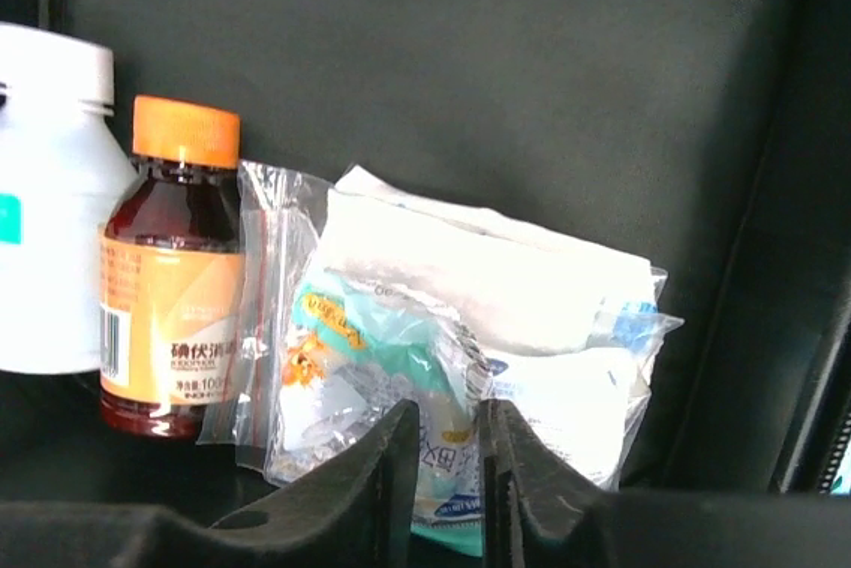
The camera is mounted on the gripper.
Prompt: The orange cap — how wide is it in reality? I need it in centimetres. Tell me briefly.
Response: Probably around 1.6 cm.

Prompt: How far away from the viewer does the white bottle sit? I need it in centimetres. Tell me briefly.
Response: Depth: 17.1 cm.

